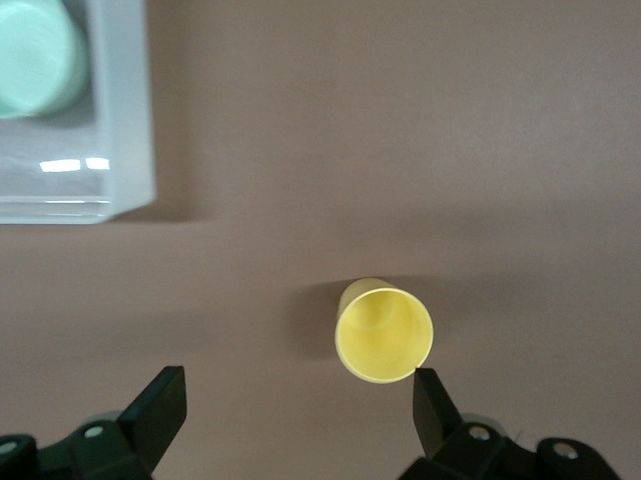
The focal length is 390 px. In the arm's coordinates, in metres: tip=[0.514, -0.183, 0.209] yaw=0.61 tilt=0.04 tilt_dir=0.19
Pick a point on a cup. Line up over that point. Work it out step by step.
Cup: pixel (384, 325)
Where the gripper would land: (304, 285)
Offset right in the image ≈ 0.076 m
Offset up in the image ≈ -0.041 m
Image right, in the arm's axes = (cos(yaw), sin(yaw)) = (cos(0.61), sin(0.61)) = (0.820, 0.573)
Image up, in the arm's axes = (-sin(yaw), cos(yaw)) = (-0.573, 0.820)
Move = offset right × image right + offset up × image up = 0.076 × (0.820, 0.573) + (-0.041) × (-0.573, 0.820) = (0.086, 0.010) m
Goal = tip + move = (0.514, -0.183) + (0.086, 0.010) = (0.600, -0.173) m
Length of the move = √(0.086² + 0.010²) = 0.087 m
Lined up already (within 0.02 m)? 0.087 ≥ 0.02, so no
